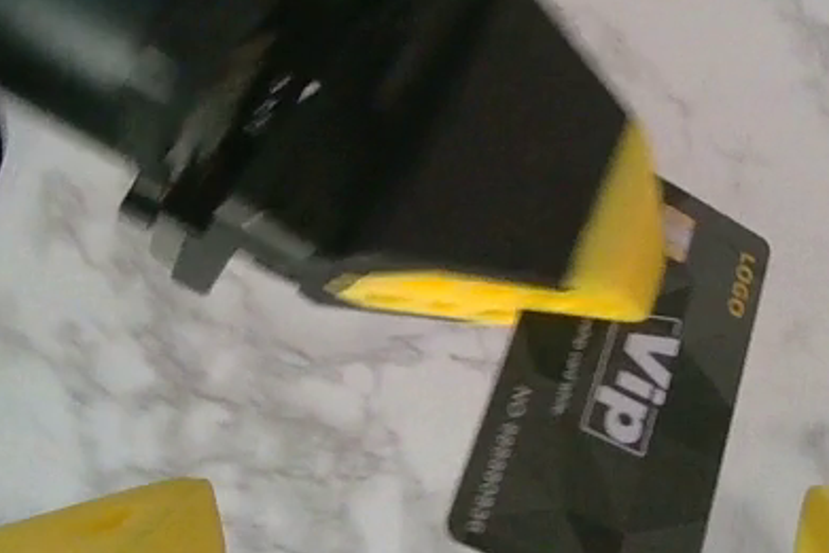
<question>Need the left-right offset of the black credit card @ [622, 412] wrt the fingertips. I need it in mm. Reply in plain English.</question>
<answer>The lateral shift required before the jaws line up with the black credit card @ [622, 412] is 22 mm right.</answer>
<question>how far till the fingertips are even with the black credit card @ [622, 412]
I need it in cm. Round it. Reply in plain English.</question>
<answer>Depth-wise, along the approach, the black credit card @ [622, 412] lies in front of the fingers by 6 cm.</answer>
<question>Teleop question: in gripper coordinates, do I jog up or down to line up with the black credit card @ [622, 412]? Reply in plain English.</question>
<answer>In the gripper's own frame, pointing straight at the black credit card @ [622, 412] requires the gripper to move down.</answer>
